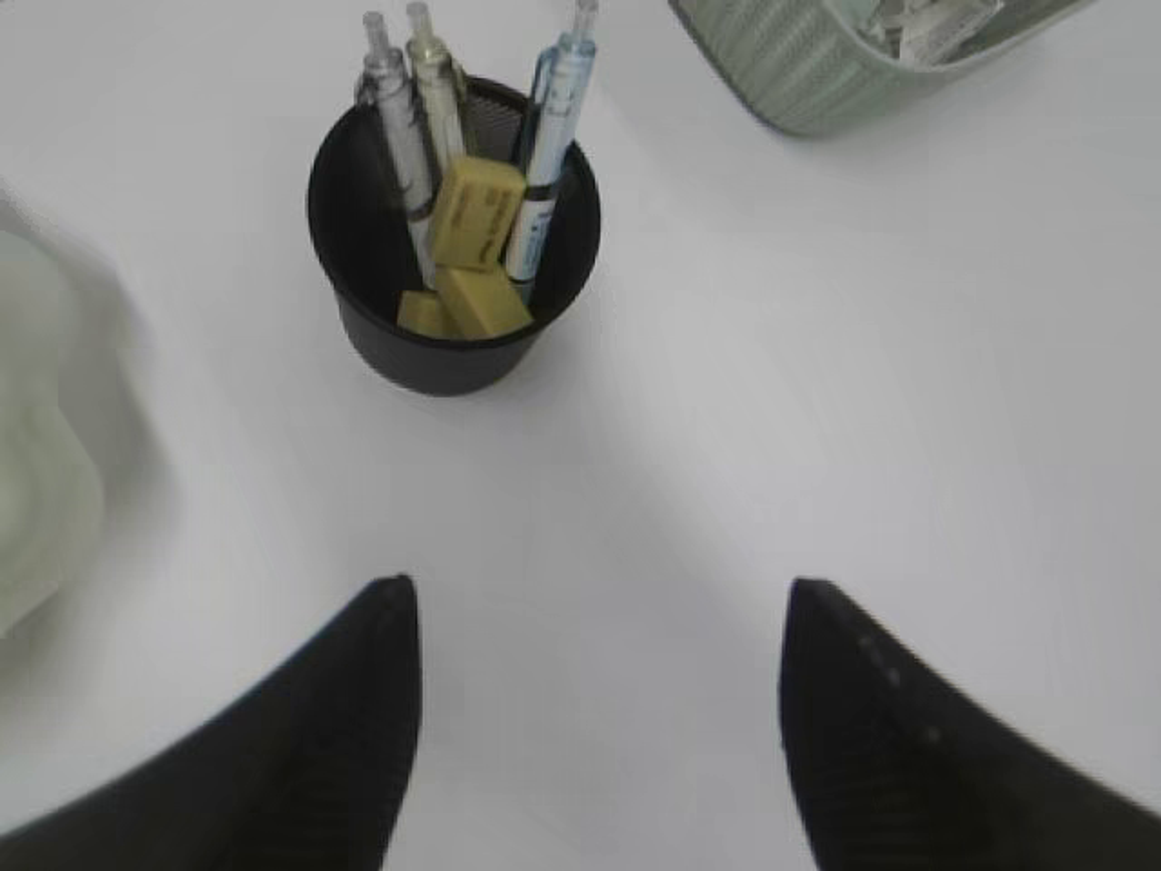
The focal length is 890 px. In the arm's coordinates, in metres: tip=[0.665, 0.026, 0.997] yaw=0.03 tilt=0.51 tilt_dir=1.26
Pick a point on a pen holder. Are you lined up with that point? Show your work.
Pen holder: at (356, 218)
Where the gripper would land: (483, 563)
Gap right in the image ≈ -0.045 m
Gap up in the image ≈ 0.107 m
Image right, in the arm's axes = (cos(yaw), sin(yaw)) = (cos(0.03), sin(0.03)) = (1.000, 0.030)
Image up, in the arm's axes = (-sin(yaw), cos(yaw)) = (-0.030, 1.000)
Move = gap right × image right + gap up × image up = -0.045 × (1.000, 0.030) + 0.107 × (-0.030, 1.000) = (-0.048, 0.106) m
Goal = tip + move = (0.665, 0.026) + (-0.048, 0.106) = (0.617, 0.132) m
Length of the move = √((-0.048)² + 0.106²) = 0.116 m
Lined up (within 0.02 m)? 0.116 ≥ 0.02, so no
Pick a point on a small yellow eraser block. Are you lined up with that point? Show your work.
Small yellow eraser block: at (481, 191)
Where the gripper would land: (483, 563)
Gap right in the image ≈ -0.009 m
Gap up in the image ≈ 0.112 m
Image right, in the arm's axes = (cos(yaw), sin(yaw)) = (cos(0.03), sin(0.03)) = (1.000, 0.030)
Image up, in the arm's axes = (-sin(yaw), cos(yaw)) = (-0.030, 1.000)
Move = gap right × image right + gap up × image up = -0.009 × (1.000, 0.030) + 0.112 × (-0.030, 1.000) = (-0.012, 0.112) m
Goal = tip + move = (0.665, 0.026) + (-0.012, 0.112) = (0.653, 0.138) m
Length of the move = √((-0.012)² + 0.112²) = 0.113 m
Lined up (within 0.02 m)? 0.113 ≥ 0.02, so no
